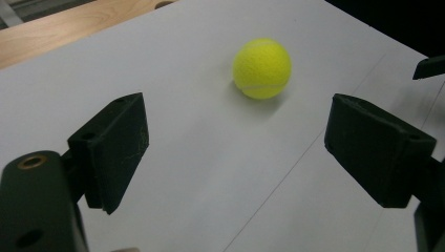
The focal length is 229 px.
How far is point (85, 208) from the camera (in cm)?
18.7
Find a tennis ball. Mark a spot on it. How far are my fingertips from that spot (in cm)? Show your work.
Where the fingertips would meet: at (232, 116), depth ~ 10.8 cm
Tennis ball: at (261, 67), depth ~ 23.3 cm
Ahead = object depth - fingertip depth = 23.3 - 10.8 = 12.5 cm
Right of the fingertips ~ 3.6 cm
Down from the fingertips ~ -5.5 cm
Straight-line distance = sqrt(ahead**2 + right**2 + down**2) = sqrt(12.5**2 + 3.6**2 + (-5.5)**2) = 14.1 cm
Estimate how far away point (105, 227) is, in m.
0.18
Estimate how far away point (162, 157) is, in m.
0.22
